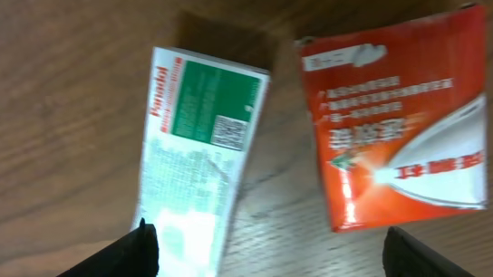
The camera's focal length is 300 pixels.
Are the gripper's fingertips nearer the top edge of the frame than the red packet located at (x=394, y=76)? no
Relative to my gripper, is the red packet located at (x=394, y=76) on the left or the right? right
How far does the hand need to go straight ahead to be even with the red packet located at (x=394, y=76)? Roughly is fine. 0.04m
